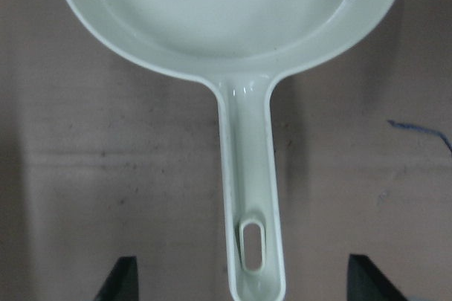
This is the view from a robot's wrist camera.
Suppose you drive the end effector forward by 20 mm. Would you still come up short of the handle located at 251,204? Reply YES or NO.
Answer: YES
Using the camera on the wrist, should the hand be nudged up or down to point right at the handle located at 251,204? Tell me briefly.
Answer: Up in the wrist-cam view.
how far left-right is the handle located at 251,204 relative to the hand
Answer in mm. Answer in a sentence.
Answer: I'd say 9 mm right.
